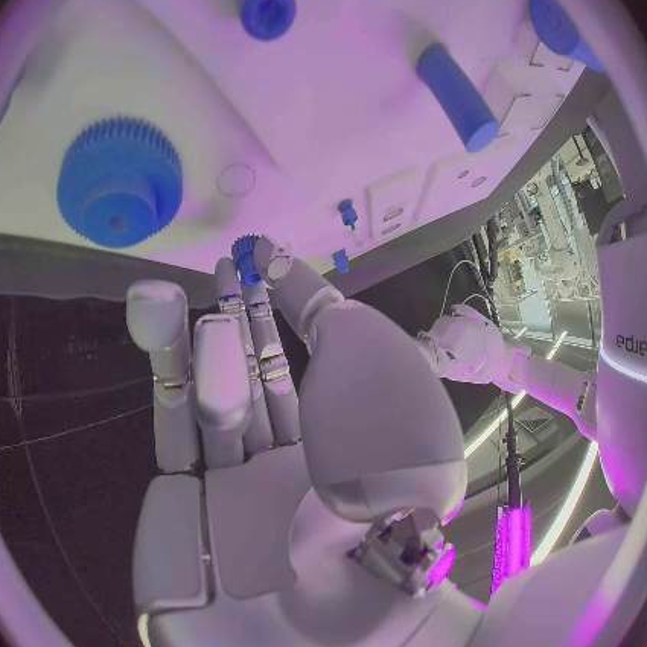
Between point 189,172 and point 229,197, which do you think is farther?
point 229,197

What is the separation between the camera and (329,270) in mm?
345

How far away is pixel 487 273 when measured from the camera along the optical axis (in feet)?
2.116

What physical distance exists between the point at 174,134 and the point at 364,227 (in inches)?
8.29

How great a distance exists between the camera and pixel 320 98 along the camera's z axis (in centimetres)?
6.4

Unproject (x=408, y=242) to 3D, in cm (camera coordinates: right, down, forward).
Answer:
(16.5, -12.3, 36.6)

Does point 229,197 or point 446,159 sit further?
point 446,159

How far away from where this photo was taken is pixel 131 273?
12.3 centimetres

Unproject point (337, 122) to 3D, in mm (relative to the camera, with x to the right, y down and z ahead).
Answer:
(7, -75, 79)

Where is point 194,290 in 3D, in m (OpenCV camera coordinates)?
(-0.150, -0.031, 0.209)

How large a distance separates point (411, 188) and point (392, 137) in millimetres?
71

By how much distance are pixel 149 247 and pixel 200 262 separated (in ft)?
0.176

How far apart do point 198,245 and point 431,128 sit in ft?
0.612

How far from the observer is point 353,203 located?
0.177 m

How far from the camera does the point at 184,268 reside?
0.159 meters

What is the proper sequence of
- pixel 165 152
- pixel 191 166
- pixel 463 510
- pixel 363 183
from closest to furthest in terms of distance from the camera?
pixel 165 152 → pixel 191 166 → pixel 363 183 → pixel 463 510

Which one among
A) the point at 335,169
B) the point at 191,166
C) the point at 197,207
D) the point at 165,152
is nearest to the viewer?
the point at 165,152

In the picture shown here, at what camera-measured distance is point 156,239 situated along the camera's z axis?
0.349 ft

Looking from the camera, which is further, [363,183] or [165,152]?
[363,183]

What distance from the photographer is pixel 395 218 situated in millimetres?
218

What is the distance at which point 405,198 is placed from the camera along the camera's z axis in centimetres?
18.4

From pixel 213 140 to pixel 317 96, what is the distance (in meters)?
0.049

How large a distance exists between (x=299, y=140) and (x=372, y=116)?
0.038 metres
